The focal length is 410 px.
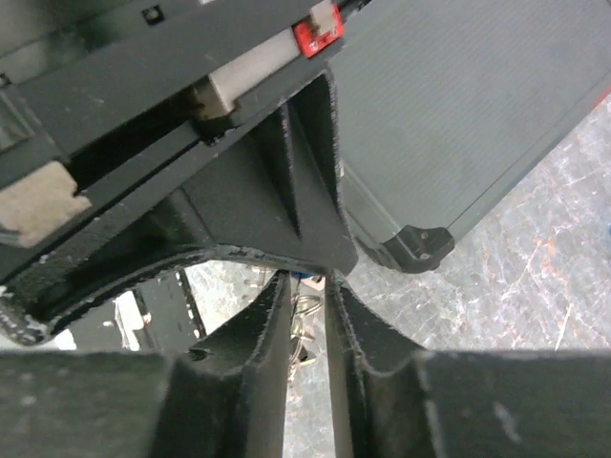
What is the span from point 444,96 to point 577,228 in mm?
274

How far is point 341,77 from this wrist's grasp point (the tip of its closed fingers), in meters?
0.23

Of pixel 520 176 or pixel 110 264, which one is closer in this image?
pixel 110 264

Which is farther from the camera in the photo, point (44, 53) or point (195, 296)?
point (195, 296)

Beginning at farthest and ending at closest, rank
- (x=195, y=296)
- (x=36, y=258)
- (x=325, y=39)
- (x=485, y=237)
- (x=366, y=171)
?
(x=485, y=237) > (x=195, y=296) > (x=366, y=171) > (x=325, y=39) > (x=36, y=258)

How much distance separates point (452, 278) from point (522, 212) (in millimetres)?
116

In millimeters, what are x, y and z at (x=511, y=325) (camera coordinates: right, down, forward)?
(240, 113, 475)

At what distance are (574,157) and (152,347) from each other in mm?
522

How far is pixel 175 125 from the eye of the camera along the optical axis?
84 millimetres

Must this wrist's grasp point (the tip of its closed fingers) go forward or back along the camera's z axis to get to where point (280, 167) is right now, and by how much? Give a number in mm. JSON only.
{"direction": "back", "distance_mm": 30}

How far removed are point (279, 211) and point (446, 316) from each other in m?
0.39

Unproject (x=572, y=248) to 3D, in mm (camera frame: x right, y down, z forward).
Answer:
(321, 24, 487)

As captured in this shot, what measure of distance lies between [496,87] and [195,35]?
0.35 m

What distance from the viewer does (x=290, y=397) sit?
43.5 cm

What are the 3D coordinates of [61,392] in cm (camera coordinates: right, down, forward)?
(-1.9, 1.3, 3.2)

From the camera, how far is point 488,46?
1.166 feet

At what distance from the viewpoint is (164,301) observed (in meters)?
0.41

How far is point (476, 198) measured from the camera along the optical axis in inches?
14.20

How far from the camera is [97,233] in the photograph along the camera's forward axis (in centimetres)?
7.1

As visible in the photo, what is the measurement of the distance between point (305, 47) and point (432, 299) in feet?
1.34

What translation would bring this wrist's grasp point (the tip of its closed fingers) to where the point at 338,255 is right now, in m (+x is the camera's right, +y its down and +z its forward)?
(0.011, -0.008, 0.003)

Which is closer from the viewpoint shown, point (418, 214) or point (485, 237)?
point (418, 214)

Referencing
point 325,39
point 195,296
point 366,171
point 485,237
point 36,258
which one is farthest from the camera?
point 485,237

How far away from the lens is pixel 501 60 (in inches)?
14.12

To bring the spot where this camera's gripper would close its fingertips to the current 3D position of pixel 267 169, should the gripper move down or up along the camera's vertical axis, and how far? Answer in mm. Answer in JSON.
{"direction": "up", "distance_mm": 35}

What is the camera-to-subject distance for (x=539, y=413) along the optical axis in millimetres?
30

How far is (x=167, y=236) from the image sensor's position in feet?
0.30
